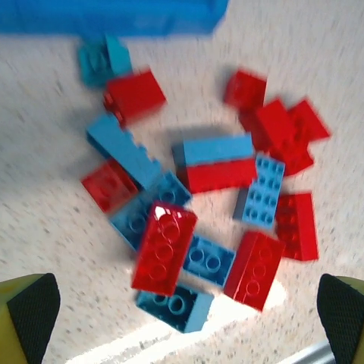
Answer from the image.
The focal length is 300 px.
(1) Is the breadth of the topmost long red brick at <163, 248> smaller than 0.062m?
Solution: yep
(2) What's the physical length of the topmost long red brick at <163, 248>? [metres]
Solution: 0.066m
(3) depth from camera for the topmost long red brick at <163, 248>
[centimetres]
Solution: 21.4cm
